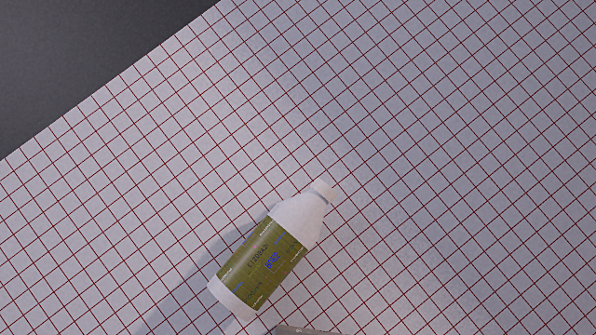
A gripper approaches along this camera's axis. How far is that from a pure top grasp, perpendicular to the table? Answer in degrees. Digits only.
9
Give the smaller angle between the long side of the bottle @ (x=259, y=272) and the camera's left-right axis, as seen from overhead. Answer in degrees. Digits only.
49
